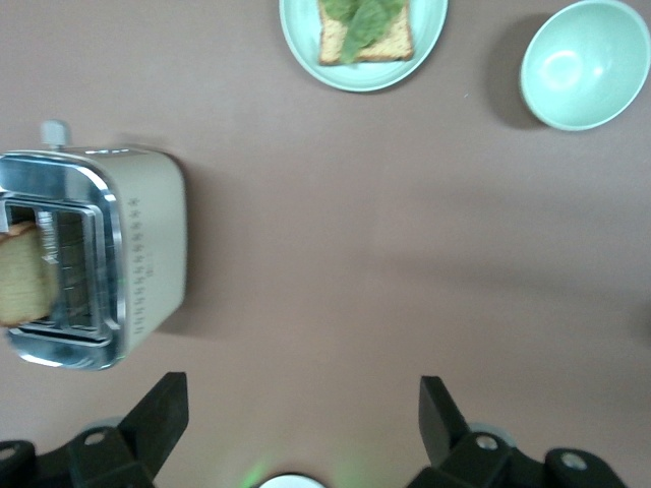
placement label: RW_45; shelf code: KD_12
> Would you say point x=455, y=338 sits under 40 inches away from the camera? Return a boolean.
true
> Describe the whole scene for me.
A pale tabletop is seen from above, with a cream and chrome toaster holding a slice of bread on the left. At the top are a mint-green plate with green leaves on bread and an empty bowl of a similar colour. Black gripper parts reach in from the bottom edge.
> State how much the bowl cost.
I can't tell the bowl's price from a photo.
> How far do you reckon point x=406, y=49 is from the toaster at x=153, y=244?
15.4 inches
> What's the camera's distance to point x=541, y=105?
19.0 inches
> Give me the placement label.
RW_45
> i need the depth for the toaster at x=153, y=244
18.9 inches
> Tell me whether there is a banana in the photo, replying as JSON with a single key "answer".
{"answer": "no"}
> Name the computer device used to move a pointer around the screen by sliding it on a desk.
A mouse
